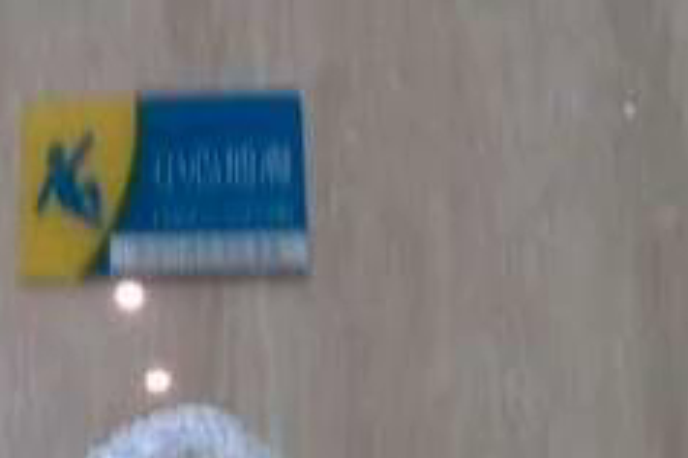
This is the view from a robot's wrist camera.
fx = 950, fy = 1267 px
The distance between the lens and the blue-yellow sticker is 16 inches.
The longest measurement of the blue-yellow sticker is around 5 inches.
